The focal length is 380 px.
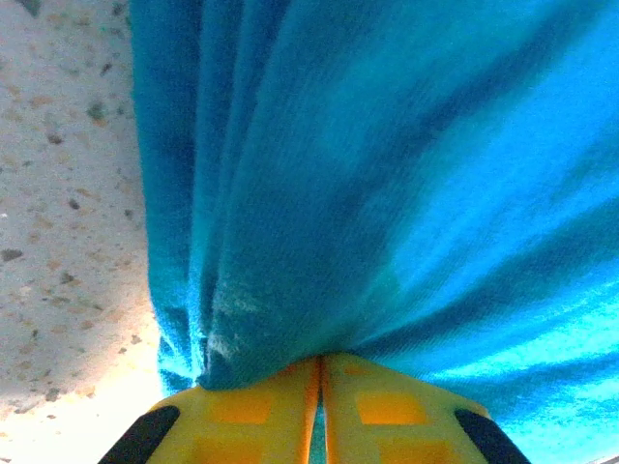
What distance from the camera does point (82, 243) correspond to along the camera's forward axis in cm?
6.6

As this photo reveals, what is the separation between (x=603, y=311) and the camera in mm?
108

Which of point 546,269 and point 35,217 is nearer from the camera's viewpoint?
point 35,217

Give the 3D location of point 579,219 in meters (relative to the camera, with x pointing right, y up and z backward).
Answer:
(0.068, 0.003, -0.094)

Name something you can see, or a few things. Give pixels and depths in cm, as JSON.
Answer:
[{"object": "t-shirt", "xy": [387, 174], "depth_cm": 7.4}]

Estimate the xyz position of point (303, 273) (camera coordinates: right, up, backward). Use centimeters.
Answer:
(-0.1, -0.8, -7.6)

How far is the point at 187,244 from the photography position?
7.3 centimetres

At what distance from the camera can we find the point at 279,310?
7.6 cm

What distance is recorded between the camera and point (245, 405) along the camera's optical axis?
6.8 centimetres

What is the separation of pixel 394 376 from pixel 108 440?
0.236 ft

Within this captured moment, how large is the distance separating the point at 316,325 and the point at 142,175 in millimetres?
44

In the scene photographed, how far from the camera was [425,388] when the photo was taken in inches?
2.74

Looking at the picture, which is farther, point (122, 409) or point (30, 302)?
point (122, 409)

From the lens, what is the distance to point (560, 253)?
9.6 cm

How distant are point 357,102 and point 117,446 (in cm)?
6.6

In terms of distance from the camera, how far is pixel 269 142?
2.56 inches

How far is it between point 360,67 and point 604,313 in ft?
0.340
